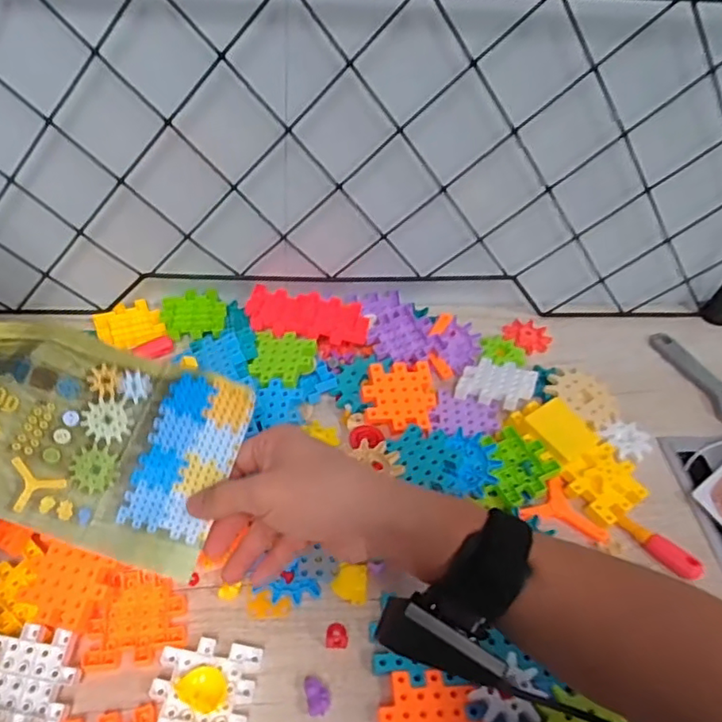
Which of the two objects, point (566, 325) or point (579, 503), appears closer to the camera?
point (579, 503)

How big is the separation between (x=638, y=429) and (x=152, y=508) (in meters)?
0.47

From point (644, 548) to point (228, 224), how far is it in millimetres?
488

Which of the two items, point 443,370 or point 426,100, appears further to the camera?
point 443,370

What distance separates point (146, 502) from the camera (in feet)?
1.12

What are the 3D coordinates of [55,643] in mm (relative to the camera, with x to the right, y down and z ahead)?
(-218, 201, 367)

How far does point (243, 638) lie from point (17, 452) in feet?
0.69

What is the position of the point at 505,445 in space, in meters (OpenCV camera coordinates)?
(0.131, 0.082, 0.543)

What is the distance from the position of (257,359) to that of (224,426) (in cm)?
21.4

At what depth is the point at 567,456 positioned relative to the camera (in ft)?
1.75

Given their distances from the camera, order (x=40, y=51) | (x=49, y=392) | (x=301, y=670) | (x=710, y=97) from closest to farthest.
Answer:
(x=49, y=392)
(x=301, y=670)
(x=40, y=51)
(x=710, y=97)

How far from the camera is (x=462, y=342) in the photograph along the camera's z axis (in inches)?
25.39

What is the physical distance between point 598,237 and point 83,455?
0.55 meters

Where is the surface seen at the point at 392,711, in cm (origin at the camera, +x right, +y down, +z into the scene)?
(2.2, 24.3, 36.9)

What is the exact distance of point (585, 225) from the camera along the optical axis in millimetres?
646

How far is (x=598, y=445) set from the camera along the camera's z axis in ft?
1.83

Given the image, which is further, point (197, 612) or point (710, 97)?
point (710, 97)

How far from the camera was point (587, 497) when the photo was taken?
1.694 ft

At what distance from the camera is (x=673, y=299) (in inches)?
28.80

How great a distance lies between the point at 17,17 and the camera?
0.49 metres

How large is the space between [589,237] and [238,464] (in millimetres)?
465

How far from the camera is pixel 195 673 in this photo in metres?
0.37

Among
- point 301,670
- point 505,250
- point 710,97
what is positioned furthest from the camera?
point 505,250
